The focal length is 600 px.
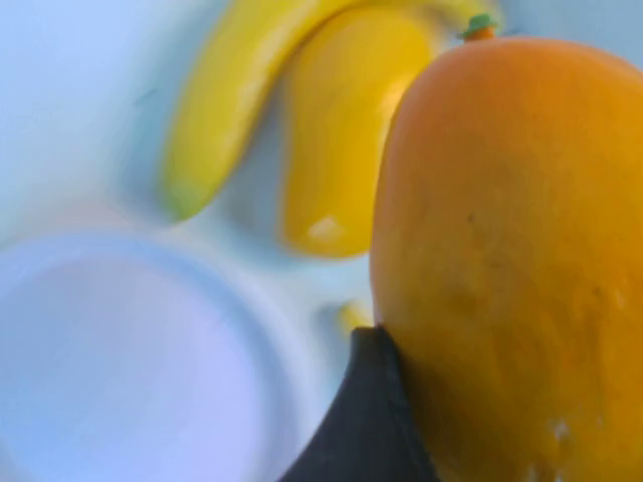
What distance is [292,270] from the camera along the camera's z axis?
30.0cm

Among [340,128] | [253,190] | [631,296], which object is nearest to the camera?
[631,296]

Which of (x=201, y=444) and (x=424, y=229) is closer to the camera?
(x=424, y=229)

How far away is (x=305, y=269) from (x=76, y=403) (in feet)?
0.447

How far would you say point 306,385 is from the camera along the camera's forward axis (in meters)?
0.297

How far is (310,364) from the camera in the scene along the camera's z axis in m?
0.299

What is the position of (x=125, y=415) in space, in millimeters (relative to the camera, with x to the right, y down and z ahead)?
(-98, 84, 310)

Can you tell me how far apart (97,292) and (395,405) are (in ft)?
0.834

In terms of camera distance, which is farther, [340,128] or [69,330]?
[69,330]

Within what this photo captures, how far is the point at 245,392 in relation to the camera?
303 mm

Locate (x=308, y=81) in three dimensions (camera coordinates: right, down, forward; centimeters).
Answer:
(-0.4, -7.3, 26.4)

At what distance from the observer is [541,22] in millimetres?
281

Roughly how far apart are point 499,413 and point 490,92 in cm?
5.1

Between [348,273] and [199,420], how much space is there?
0.105m

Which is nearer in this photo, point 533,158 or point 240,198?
point 533,158

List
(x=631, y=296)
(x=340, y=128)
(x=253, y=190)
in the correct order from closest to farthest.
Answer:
(x=631, y=296)
(x=340, y=128)
(x=253, y=190)

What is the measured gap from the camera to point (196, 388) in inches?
12.03

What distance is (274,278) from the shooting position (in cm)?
30.0

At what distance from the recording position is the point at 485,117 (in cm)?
10.0

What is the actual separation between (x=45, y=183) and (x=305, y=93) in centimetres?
14.5

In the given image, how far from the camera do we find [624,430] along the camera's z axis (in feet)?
0.274

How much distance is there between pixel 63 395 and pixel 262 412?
0.103 meters

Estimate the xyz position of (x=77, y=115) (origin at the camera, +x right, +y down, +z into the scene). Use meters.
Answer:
(-0.121, -0.067, 0.308)
